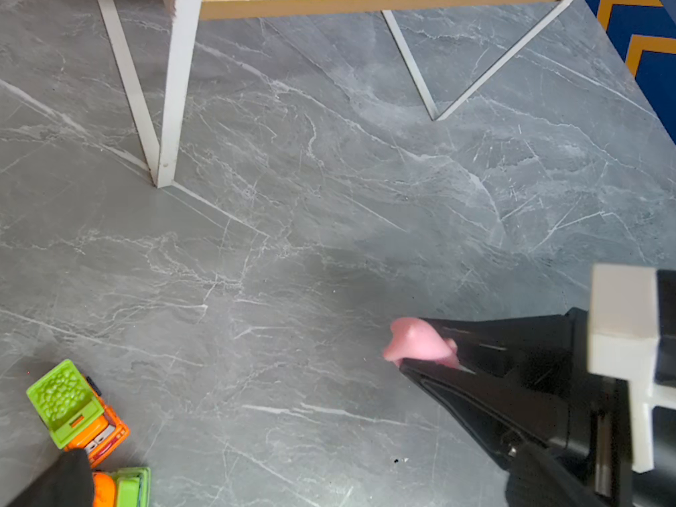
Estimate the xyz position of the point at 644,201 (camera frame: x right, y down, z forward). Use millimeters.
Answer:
(367, -61, 569)

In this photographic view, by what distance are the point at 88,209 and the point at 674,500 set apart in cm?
35.4

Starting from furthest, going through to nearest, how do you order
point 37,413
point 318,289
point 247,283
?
point 318,289, point 247,283, point 37,413

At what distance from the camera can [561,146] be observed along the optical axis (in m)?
0.54

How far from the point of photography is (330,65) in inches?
16.67

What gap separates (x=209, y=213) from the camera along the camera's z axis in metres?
0.33

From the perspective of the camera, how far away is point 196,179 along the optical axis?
332mm

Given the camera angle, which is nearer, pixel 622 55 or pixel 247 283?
pixel 247 283

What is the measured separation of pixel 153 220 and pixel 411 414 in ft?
0.76

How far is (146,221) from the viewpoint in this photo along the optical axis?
1.009ft

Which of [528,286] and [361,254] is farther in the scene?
[528,286]

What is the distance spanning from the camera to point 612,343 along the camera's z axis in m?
0.16

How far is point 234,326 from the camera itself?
1.030 feet

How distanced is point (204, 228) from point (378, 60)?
0.25 metres

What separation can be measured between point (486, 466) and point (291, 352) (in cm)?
17.5

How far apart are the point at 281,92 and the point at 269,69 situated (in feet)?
0.08

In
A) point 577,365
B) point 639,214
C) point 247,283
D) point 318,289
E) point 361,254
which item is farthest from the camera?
point 639,214

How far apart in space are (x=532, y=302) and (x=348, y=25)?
1.025 feet

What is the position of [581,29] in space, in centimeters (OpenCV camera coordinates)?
(34.1, -29.9, 64.3)

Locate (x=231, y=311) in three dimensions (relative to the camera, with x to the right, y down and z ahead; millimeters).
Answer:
(-76, 37, 316)

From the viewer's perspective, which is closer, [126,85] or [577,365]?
[577,365]

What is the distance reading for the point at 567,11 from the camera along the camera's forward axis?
0.64 metres

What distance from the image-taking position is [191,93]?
0.35 meters
